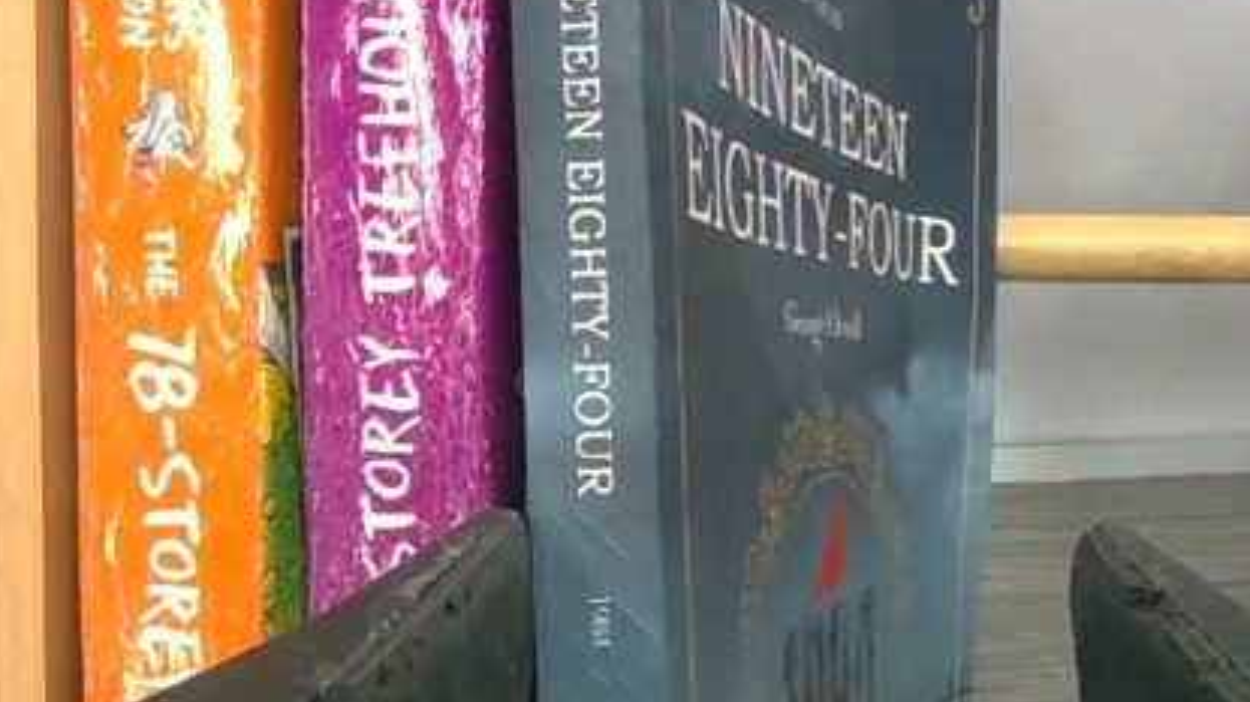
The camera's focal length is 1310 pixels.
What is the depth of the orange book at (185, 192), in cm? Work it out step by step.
Actual size: about 2.4 cm
Endpoints: (73, 194), (292, 191)
Size in pixels = sqrt((292 - 73)^2 + (194 - 191)^2) = 219 px
Depth = focal length * actual size / size in pixels = 1310 * 2.4 / 219 = 14.4 cm
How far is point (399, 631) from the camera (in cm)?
10.6
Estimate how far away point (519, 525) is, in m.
0.142
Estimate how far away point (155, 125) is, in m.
0.146
